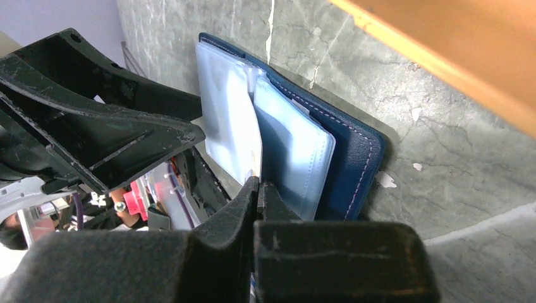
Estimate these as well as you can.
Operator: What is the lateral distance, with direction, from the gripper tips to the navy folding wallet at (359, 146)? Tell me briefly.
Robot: Should be 3.9 cm to the right.
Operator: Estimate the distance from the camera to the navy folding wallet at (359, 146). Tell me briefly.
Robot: About 10.4 cm from the camera.
